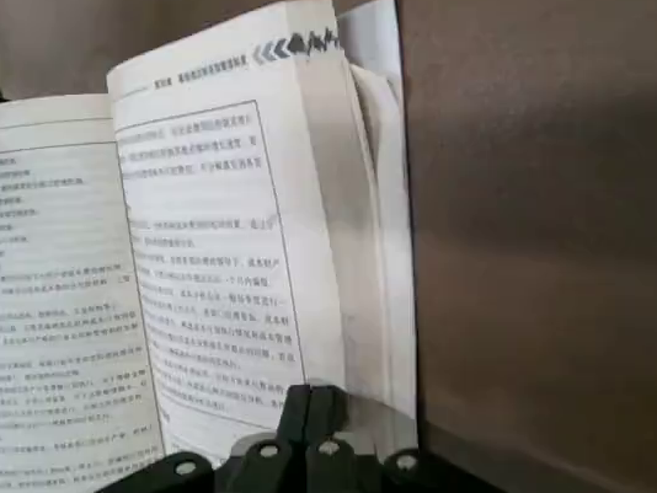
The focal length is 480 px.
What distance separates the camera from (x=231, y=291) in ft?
0.501

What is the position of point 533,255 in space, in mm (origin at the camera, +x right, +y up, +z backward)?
(44, -2, -100)

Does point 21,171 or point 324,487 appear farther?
point 21,171

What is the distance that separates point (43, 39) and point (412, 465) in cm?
52.0

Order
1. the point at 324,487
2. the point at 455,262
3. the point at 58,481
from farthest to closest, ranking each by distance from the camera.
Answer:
the point at 58,481
the point at 455,262
the point at 324,487

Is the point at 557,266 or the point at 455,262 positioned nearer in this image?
the point at 557,266

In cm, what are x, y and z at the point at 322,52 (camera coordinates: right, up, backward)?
(-0.1, 4.9, -12.0)

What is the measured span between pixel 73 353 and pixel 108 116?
99 millimetres

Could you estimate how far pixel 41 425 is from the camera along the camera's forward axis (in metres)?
0.199

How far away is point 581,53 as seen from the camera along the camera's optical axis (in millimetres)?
86

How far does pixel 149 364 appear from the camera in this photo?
0.671 ft

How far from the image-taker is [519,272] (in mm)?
104

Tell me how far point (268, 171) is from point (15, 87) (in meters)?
0.690

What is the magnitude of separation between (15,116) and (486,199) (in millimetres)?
183

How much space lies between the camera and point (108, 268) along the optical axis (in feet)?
0.656

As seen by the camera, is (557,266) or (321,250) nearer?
(557,266)

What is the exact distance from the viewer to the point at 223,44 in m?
0.133

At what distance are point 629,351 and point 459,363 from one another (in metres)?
0.042

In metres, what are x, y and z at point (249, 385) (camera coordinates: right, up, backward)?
(-0.028, -0.048, -0.167)

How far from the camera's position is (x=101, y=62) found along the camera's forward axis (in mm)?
320

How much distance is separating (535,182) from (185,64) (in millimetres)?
108

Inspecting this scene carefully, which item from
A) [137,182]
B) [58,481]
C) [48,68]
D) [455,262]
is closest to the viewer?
[455,262]

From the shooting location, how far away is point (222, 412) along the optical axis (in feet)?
0.599
